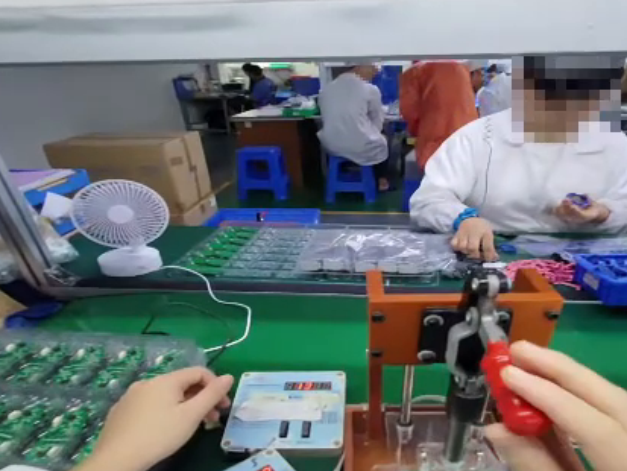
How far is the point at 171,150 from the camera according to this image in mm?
2245

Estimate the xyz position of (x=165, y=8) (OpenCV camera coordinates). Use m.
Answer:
(-0.089, -0.183, 0.324)

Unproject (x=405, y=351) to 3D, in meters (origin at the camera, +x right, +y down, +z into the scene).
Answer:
(0.062, 0.104, 0.308)

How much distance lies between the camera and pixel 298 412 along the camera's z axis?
0.467 meters

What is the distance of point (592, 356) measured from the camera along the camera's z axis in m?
0.795

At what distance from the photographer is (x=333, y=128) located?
11.447ft

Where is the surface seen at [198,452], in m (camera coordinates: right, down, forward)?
(-0.116, 0.292, 0.461)

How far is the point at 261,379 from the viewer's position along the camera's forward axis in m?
0.530

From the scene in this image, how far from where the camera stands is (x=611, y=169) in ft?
3.578

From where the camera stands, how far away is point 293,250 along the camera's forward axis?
99.9 centimetres

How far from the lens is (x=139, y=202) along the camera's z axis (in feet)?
2.910

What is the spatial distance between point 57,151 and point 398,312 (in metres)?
2.350

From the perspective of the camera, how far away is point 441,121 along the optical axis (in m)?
2.698

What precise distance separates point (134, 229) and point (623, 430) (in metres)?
0.901
